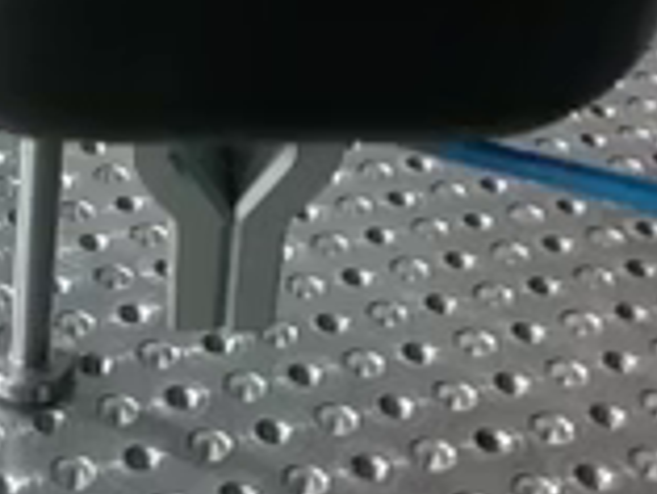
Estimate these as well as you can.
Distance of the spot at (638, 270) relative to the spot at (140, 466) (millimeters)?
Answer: Around 147 mm.
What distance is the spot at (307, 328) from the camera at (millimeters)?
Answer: Around 290 mm.
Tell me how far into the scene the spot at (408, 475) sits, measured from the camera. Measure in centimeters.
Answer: Around 25.8 cm.
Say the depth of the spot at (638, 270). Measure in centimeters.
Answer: Around 33.6 cm.
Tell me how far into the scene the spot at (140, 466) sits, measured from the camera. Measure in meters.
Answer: Around 0.250 m.
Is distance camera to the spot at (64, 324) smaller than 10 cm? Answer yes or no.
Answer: No.
